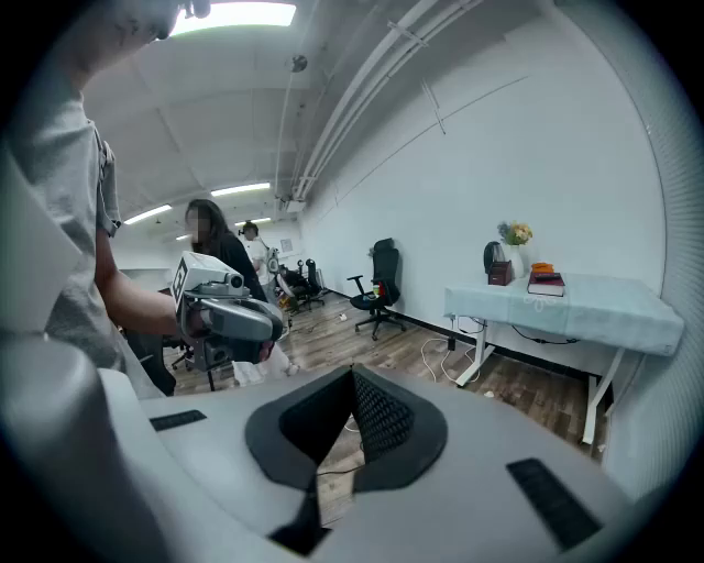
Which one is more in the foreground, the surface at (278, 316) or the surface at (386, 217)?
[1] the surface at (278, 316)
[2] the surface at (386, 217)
1

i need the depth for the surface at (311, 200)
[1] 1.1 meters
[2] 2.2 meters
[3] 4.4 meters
3

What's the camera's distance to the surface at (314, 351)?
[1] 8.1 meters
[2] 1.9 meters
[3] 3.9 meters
2

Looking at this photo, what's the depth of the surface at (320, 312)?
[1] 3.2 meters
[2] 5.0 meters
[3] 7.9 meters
1

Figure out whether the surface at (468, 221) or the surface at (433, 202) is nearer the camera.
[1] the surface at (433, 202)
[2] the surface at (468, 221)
2

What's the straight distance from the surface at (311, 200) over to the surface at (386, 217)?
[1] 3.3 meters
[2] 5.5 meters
1

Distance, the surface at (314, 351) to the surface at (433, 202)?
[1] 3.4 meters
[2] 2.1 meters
2

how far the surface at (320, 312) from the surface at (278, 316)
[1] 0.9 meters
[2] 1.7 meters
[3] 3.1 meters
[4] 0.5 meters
3

